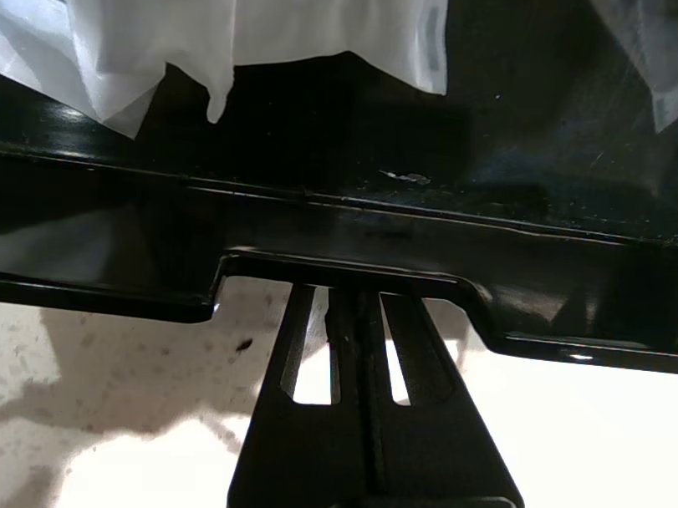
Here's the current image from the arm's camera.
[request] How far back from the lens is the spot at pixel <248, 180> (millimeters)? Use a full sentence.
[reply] The spot at pixel <248, 180> appears at a camera distance of 129mm.
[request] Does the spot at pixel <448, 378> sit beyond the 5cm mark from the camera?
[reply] Yes.
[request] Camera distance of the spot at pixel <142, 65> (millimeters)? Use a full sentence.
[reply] Seen from the camera, the spot at pixel <142, 65> lies at a depth of 109mm.
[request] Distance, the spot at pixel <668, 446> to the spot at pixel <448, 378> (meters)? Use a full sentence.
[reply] The segment joining the spot at pixel <668, 446> and the spot at pixel <448, 378> has a length of 0.151m.
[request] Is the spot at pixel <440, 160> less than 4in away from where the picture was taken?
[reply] No.
